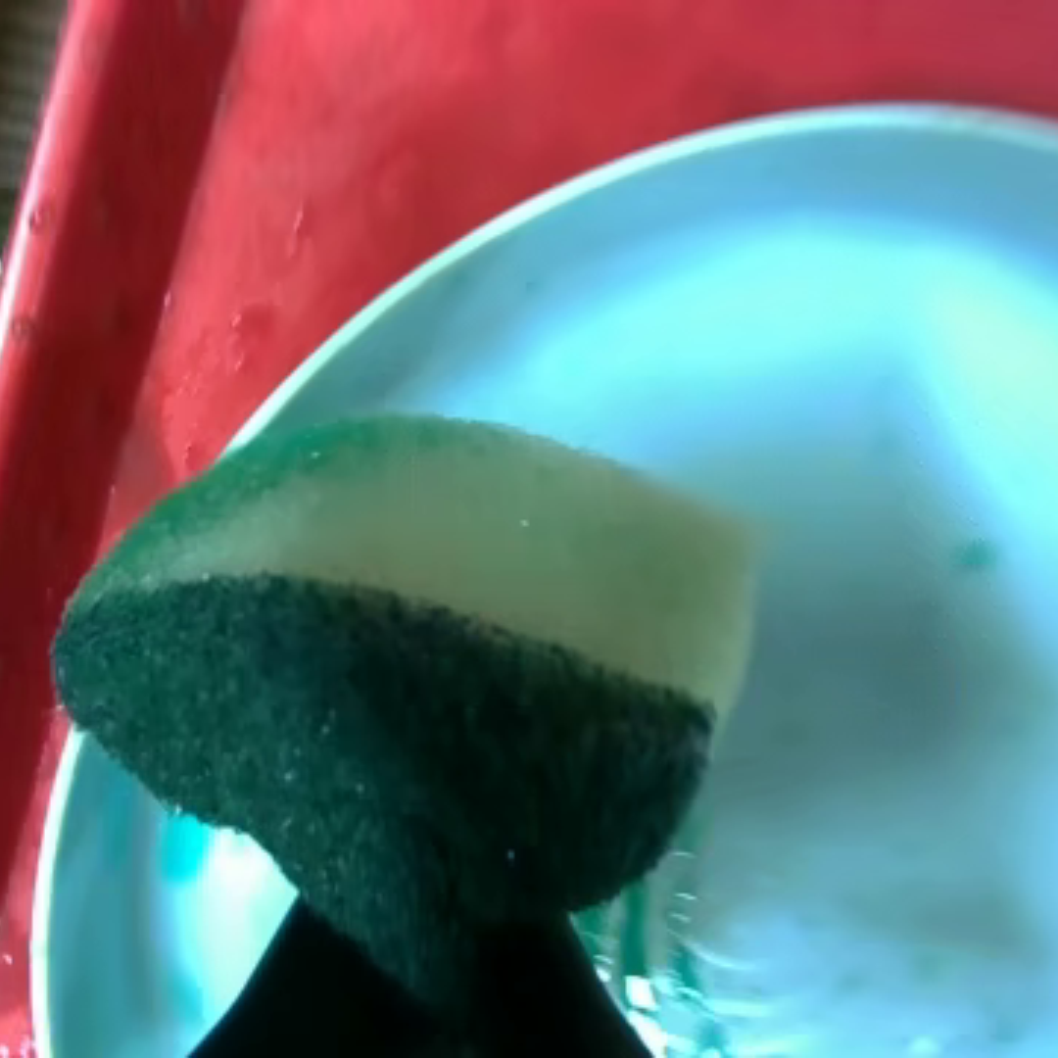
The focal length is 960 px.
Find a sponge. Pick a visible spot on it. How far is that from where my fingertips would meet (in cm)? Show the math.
Where the fingertips would meet: at (425, 868), depth ≈ 9.5 cm
Sponge: at (409, 630), depth ≈ 6.8 cm
Forward = object depth − fingertip depth = 6.8 − 9.5 = -2.7 cm
Right of the fingertips ≈ -0.1 cm
Down from the fingertips ≈ -2.7 cm
Distance = √(forward² + right² + down²) = √((-2.7)² + (-0.1)² + (-2.7)²) = 3.8 cm
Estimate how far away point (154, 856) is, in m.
0.115
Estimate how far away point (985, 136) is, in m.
0.108
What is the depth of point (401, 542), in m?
0.072
